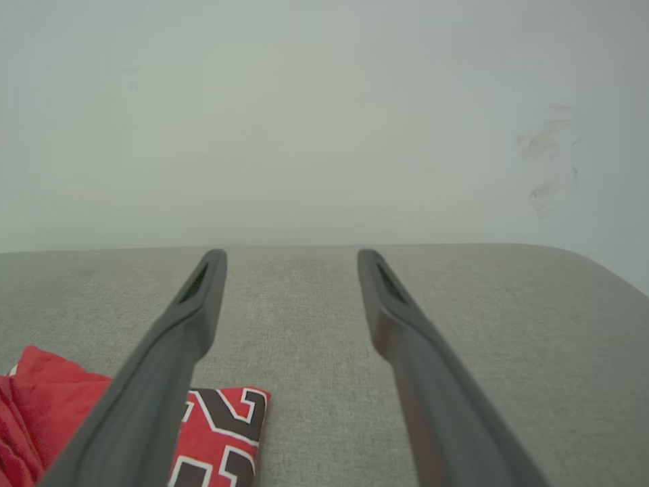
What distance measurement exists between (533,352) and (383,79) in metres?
0.469

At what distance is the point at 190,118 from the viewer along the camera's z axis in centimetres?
61.1

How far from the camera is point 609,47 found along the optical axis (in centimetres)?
54.2

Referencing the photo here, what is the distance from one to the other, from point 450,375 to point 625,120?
0.737 m

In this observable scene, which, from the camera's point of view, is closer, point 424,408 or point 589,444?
point 424,408

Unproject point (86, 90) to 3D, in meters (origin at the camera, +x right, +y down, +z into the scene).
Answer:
(-0.470, -0.303, 0.598)

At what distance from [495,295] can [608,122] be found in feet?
1.468

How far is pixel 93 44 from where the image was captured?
0.562 meters

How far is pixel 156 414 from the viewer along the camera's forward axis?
5.8cm

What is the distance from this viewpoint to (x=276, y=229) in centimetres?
69.9

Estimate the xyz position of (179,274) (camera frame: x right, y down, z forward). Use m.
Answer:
(-0.187, 0.041, 0.410)

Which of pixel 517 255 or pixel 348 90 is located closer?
pixel 517 255

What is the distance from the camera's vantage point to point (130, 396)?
58 millimetres

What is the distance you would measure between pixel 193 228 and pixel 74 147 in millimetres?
306

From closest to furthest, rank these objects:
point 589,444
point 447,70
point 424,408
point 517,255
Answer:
point 424,408
point 589,444
point 517,255
point 447,70

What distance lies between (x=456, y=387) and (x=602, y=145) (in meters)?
0.725

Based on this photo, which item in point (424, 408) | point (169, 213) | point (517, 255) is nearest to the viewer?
point (424, 408)

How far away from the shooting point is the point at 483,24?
0.536 metres

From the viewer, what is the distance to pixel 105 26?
55.0 centimetres

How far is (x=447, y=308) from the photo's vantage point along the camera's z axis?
347 millimetres

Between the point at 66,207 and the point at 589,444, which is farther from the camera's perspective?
the point at 66,207

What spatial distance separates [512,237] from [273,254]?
48.5cm

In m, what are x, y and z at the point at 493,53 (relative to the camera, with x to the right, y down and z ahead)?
(0.270, -0.305, 0.551)
